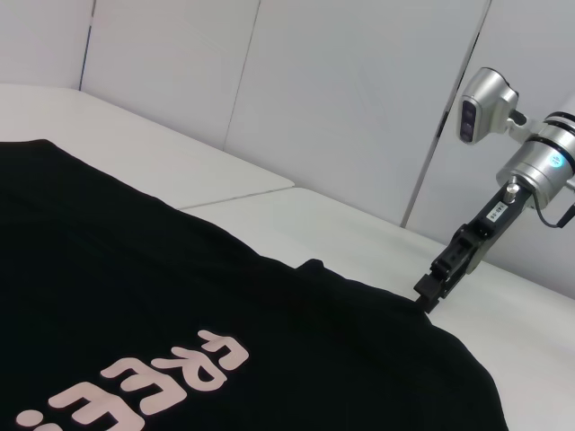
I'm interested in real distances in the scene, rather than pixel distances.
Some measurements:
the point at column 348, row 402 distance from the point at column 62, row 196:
15 in.
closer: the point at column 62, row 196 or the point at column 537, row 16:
The point at column 62, row 196.
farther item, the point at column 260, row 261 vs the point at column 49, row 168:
The point at column 49, row 168.
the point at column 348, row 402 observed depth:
16 in.
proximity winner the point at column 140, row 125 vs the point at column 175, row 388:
The point at column 175, row 388.
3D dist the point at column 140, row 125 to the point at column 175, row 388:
30 in.
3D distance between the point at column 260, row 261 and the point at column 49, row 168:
12 in.
